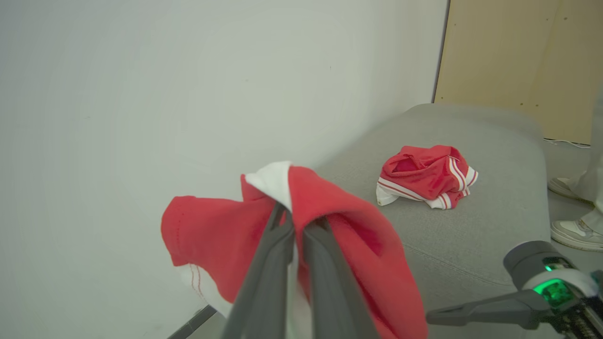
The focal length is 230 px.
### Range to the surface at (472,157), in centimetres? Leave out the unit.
59.3

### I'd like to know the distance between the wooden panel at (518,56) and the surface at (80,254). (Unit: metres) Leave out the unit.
1.968

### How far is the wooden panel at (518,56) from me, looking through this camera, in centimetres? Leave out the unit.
123.2

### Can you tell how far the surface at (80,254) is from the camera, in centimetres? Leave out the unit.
38.1

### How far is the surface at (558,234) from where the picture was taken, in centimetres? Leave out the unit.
73.1

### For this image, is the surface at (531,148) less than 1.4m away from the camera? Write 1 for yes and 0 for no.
1

